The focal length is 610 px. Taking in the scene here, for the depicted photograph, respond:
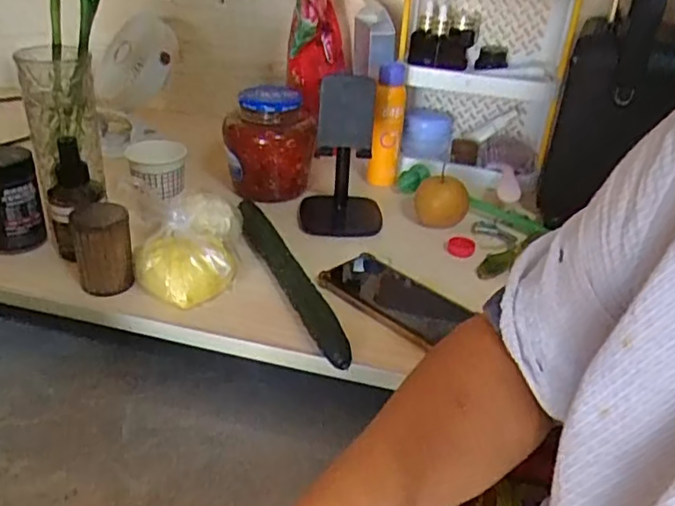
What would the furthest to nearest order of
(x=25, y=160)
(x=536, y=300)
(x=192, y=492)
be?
(x=25, y=160) > (x=192, y=492) > (x=536, y=300)

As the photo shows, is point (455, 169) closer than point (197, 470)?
No

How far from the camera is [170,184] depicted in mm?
749

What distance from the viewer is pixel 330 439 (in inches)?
21.94

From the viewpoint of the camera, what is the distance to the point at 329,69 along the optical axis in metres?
0.995

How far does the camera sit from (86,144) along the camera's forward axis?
0.713m

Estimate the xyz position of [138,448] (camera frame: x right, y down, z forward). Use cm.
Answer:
(-17.7, 17.4, 54.5)

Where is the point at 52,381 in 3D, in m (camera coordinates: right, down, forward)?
(-0.279, 0.126, 0.598)

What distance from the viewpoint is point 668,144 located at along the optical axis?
0.806 feet

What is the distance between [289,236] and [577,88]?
15.52 inches

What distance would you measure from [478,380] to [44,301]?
0.464m

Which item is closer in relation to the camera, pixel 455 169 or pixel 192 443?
pixel 192 443

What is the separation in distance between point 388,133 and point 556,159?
9.02 inches

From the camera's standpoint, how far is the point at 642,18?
2.296 feet

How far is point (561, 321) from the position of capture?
1.029ft

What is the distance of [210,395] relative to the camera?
1.967ft

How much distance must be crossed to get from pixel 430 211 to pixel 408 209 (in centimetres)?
7.2

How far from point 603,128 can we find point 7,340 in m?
0.724

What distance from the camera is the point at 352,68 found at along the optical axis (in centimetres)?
106.3

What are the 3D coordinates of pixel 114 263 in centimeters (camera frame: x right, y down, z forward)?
(-22.2, 1.1, 61.0)

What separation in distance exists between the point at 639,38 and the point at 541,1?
0.864 ft

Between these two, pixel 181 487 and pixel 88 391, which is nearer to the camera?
pixel 181 487

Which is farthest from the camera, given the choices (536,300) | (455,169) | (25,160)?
(455,169)
